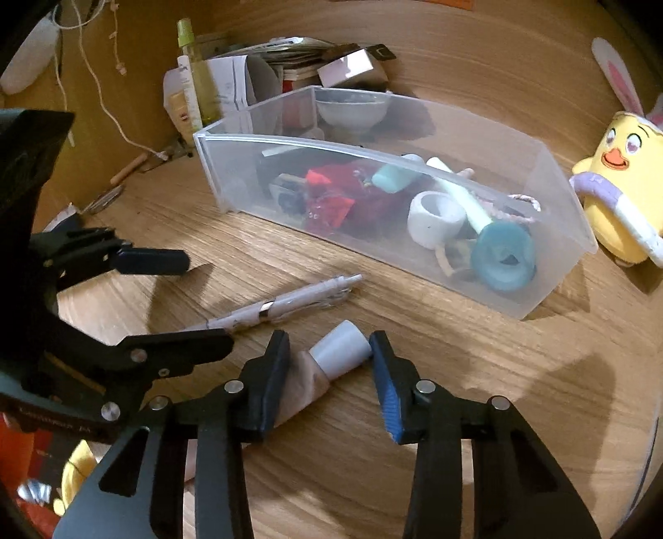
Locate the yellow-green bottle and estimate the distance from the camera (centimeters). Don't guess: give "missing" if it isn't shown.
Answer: (x=195, y=79), 22.9 cm
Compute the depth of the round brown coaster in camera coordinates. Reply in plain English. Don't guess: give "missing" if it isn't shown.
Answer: missing
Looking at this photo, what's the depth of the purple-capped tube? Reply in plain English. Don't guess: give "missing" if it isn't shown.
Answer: missing
